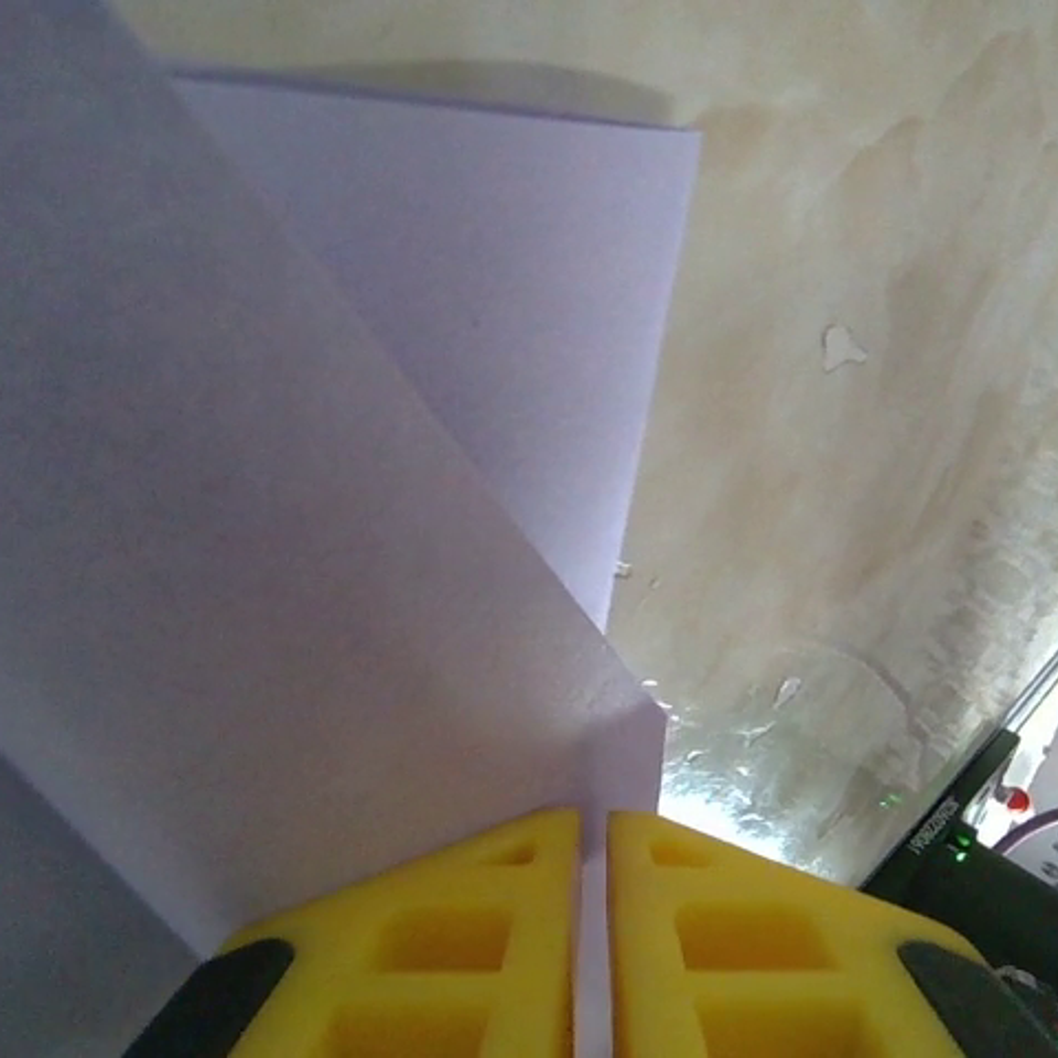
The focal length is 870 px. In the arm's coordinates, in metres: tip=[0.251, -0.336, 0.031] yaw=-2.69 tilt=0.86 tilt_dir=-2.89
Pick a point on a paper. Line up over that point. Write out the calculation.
Paper: pixel (501, 243)
Spot straight below the gripper: (491, 773)
Offset right in the image ≈ 0.004 m
Offset up in the image ≈ 0.061 m
Image right, in the arm's axes = (cos(yaw), sin(yaw)) = (cos(-2.69), sin(-2.69)) = (-0.900, -0.436)
Image up, in the arm's axes = (-sin(yaw), cos(yaw)) = (0.436, -0.900)
Move = offset right · image right + offset up · image up = 0.004 · (-0.900, -0.436) + 0.061 · (0.436, -0.900) = (0.023, -0.057) m
New position = tip + move = (0.251, -0.336) + (0.023, -0.057) = (0.274, -0.393) m
Length of the move = √(0.023² + (-0.057)²) = 0.061 m
Already lined up (within 0.02 m)? 0.061 ≥ 0.02, so no
